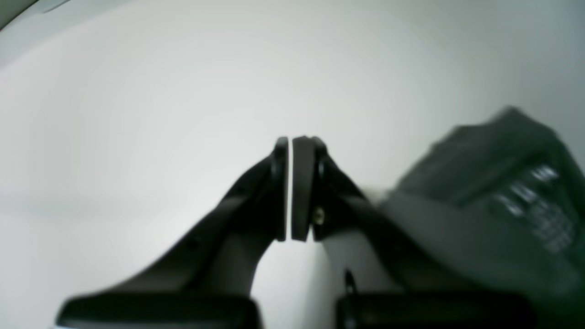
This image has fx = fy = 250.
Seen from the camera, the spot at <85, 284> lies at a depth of 171 millimeters.
